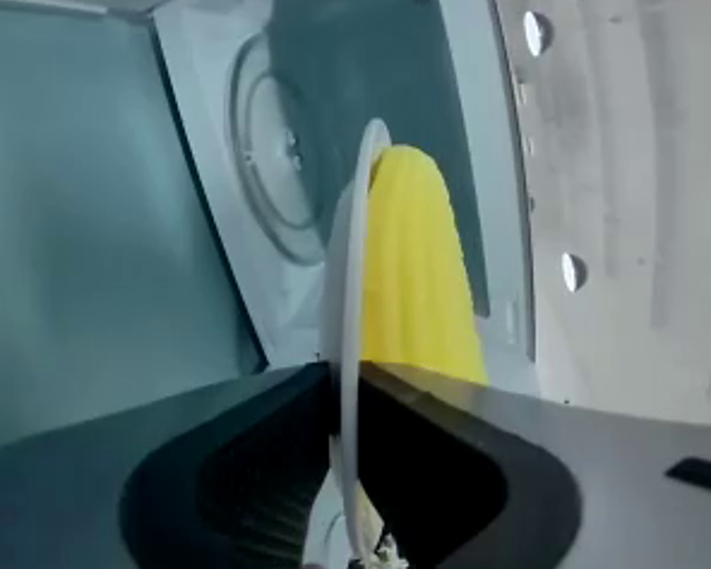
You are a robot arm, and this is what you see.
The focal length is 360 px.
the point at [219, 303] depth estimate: 31.1 cm
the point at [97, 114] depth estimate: 18.6 cm
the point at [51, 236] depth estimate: 16.6 cm
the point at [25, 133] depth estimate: 14.2 cm
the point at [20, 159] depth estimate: 14.3 cm
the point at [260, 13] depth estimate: 26.7 cm
